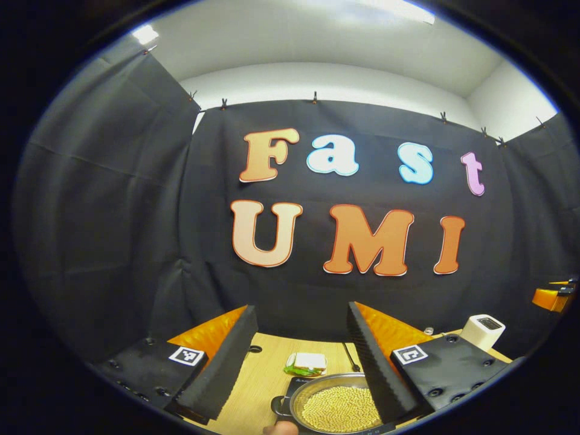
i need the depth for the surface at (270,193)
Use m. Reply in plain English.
That's 0.770 metres.
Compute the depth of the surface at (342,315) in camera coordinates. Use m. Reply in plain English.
0.709 metres, roughly.
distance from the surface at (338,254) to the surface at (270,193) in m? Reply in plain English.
Approximately 0.381 metres.
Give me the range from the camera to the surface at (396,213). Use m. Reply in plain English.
I'd say 0.658 metres.
